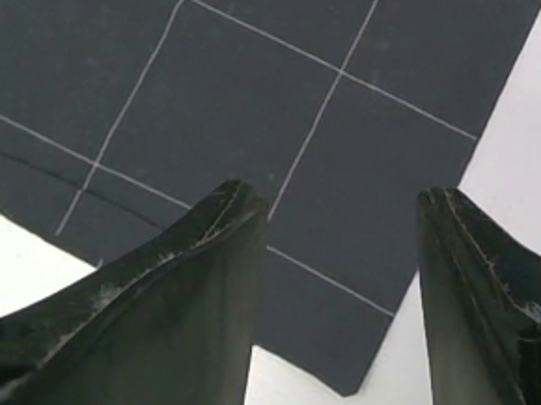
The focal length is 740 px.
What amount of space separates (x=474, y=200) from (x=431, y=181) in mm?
23

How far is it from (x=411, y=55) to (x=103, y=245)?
176mm

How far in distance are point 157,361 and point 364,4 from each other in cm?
30.8

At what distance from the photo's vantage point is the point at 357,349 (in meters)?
0.359

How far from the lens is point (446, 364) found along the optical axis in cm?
11.4

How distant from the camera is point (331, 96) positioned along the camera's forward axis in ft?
1.172

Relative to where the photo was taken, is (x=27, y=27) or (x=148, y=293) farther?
(x=27, y=27)

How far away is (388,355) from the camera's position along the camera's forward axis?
35.9 cm

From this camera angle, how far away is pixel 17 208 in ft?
1.220

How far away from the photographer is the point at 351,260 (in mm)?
359

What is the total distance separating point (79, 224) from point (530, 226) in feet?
0.719

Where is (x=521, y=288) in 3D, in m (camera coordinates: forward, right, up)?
(0.087, 0.030, -0.010)

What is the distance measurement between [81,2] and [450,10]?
0.606 ft

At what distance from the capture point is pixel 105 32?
0.367 m

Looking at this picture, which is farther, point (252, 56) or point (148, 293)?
point (252, 56)

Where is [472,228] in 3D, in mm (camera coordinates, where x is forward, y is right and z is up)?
(110, 31, -4)

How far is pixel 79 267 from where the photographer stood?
1.222ft

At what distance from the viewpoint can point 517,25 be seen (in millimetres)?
348

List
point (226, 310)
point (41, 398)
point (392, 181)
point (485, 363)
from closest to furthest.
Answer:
point (41, 398) → point (485, 363) → point (226, 310) → point (392, 181)

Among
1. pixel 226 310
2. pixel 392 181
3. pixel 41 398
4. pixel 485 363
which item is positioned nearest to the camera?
pixel 41 398

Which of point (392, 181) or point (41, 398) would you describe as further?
point (392, 181)

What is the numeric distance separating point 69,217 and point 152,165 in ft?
0.152

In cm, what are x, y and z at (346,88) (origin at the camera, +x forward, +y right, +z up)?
(35.7, 3.7, 5.6)
